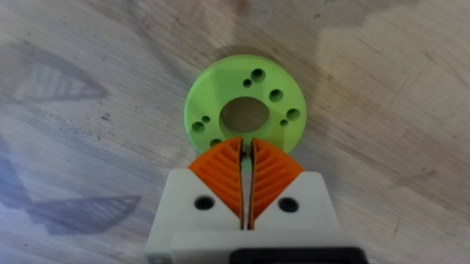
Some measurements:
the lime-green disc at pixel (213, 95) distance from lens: 19.9 cm
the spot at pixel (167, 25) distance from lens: 18.1 cm
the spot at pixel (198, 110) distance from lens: 20.3 cm
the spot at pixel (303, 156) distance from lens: 22.8 cm
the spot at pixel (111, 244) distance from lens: 27.4 cm
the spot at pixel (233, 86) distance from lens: 19.7 cm
